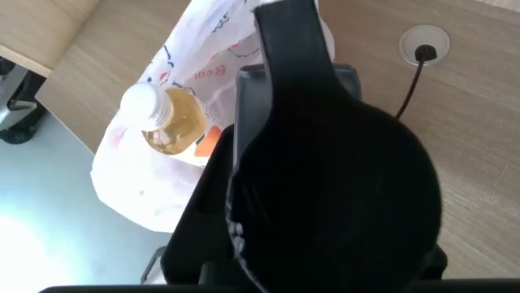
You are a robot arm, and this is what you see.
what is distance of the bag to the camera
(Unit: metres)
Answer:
0.307 m
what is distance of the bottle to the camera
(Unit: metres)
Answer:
0.220 m
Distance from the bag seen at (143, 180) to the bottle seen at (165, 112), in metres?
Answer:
0.123 m
